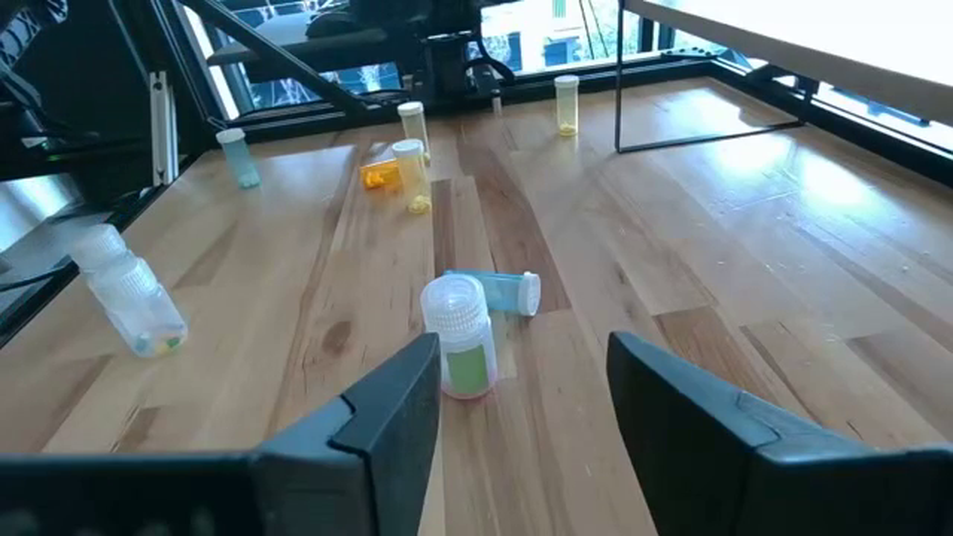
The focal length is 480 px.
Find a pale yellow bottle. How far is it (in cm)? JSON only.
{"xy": [408, 149], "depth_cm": 40.8}
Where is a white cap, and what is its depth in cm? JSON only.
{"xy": [451, 297], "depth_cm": 23.2}
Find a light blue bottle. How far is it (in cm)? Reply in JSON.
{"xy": [240, 161], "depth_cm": 53.4}
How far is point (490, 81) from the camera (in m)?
0.670
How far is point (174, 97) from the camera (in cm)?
62.5
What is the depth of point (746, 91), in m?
0.613
